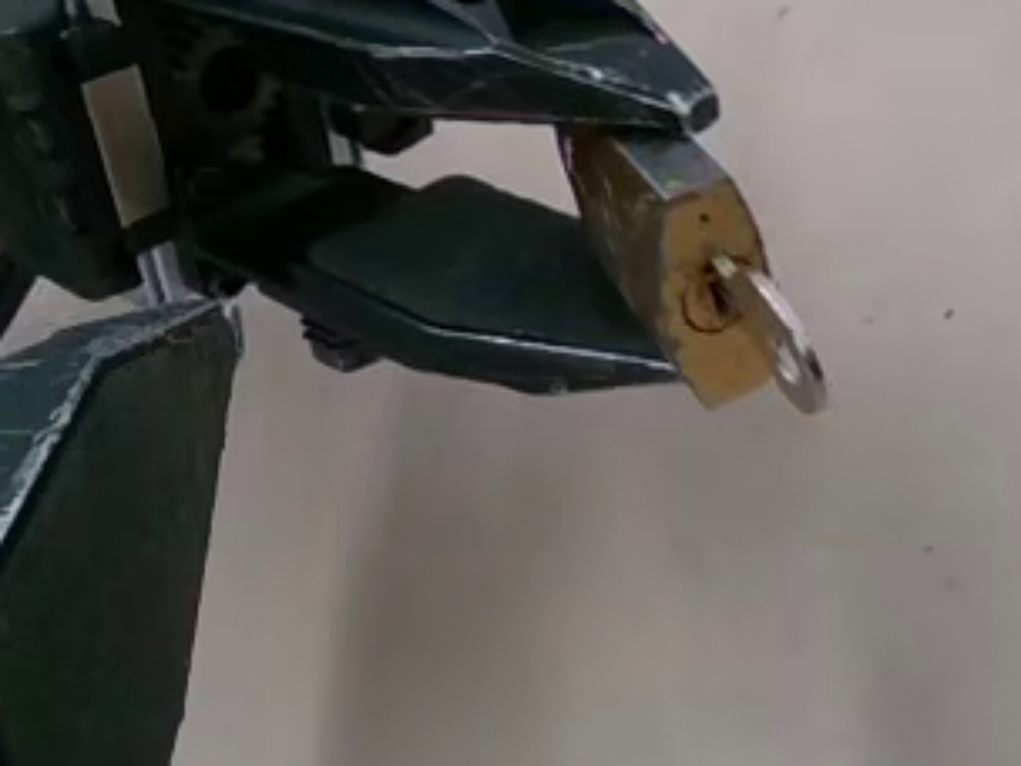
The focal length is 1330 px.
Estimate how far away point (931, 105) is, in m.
0.247
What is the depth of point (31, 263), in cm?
16.0
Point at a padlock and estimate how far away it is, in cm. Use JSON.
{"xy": [663, 243], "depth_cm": 12.3}
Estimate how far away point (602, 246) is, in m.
0.140
